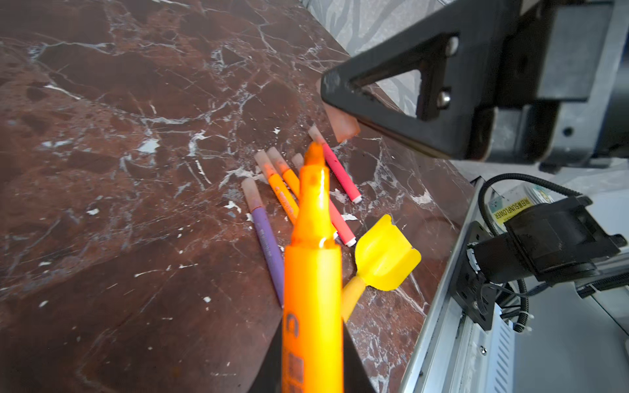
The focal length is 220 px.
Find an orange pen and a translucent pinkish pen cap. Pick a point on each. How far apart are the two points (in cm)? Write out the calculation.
Orange pen: at (311, 322), depth ≈ 5.0 cm
Translucent pinkish pen cap: at (250, 189), depth ≈ 24.5 cm
Offset across the image ≈ 7.7 cm
Depth offset = 24.5 - 5.0 = 19.5 cm
Distance = sqrt(offset across the image^2 + depth offset^2) = sqrt(7.7^2 + 19.5^2) = 21.0 cm
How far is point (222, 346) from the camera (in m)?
0.17
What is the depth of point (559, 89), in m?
0.07
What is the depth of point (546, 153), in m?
0.08
